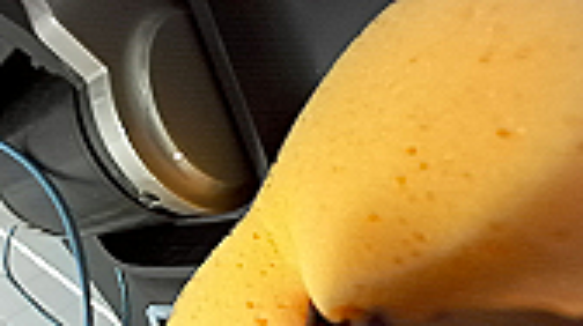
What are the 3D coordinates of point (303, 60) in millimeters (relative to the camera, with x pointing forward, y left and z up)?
(174, -12, 61)

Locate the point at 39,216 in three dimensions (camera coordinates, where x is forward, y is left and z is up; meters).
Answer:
(0.201, 0.163, -0.034)

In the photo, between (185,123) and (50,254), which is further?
(50,254)

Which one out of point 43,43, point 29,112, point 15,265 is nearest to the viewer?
point 43,43

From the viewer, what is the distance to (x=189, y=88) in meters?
0.151

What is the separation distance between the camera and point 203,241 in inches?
10.17

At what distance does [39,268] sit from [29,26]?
0.995 meters

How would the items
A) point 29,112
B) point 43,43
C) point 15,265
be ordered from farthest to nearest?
point 15,265
point 29,112
point 43,43

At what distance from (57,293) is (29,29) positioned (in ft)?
3.243

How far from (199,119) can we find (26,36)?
2.93 inches

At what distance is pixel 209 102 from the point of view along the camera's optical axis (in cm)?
16.1

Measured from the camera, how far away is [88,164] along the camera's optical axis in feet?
0.479

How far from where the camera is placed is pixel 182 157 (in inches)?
5.56

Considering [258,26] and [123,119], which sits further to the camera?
[258,26]

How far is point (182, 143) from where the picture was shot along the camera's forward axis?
14.2 cm

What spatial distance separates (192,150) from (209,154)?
0.034ft

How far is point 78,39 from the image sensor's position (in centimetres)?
12.0

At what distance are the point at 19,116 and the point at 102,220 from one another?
7.0 centimetres

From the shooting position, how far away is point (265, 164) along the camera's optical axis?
17.1cm

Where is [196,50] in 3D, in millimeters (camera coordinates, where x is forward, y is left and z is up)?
(160, 46, 61)

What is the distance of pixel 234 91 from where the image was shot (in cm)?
16.3

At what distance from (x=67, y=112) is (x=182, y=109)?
5.3cm
